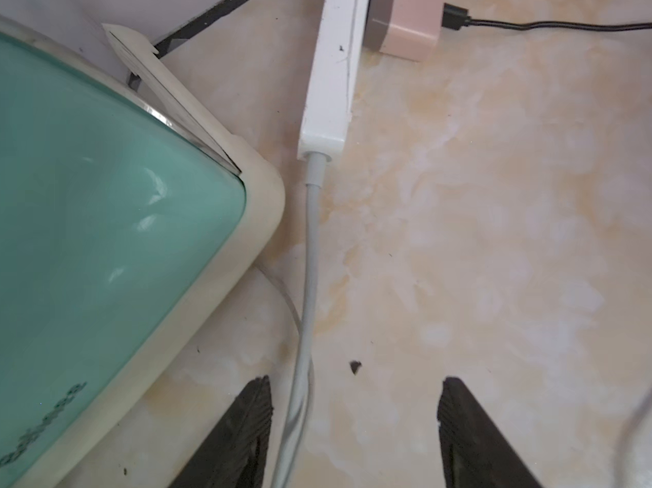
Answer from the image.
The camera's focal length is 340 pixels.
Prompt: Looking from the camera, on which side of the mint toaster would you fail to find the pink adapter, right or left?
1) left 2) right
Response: 1

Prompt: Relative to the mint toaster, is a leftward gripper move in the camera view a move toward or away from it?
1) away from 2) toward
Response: 2

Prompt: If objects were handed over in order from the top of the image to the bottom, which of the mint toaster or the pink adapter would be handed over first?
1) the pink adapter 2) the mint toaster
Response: 1

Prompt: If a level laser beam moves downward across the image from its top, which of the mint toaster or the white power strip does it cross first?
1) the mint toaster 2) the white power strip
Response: 2

